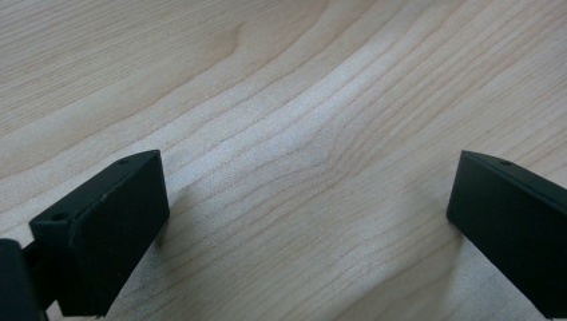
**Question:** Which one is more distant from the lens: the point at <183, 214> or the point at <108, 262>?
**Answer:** the point at <183, 214>

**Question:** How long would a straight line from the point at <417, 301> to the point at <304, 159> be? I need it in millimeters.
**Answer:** 69 millimeters

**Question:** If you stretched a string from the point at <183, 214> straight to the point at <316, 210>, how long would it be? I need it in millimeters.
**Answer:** 53 millimeters

